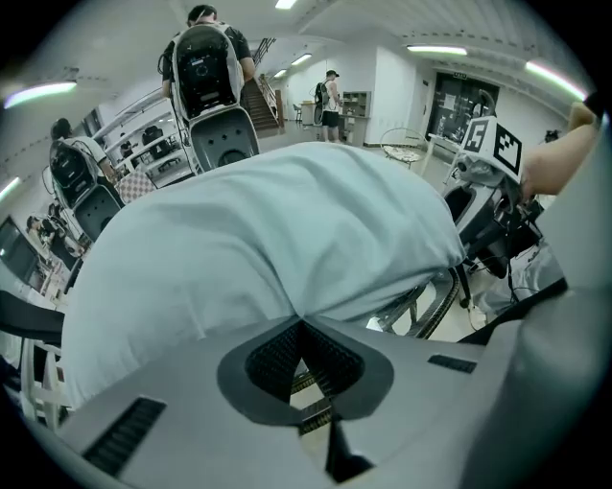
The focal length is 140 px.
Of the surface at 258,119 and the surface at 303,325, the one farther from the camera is the surface at 258,119.
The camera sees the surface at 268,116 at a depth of 399cm.
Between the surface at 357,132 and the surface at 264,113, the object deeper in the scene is the surface at 264,113.
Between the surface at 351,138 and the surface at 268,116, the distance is 337cm.
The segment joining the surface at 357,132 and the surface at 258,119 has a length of 352cm.
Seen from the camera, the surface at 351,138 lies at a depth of 281cm.
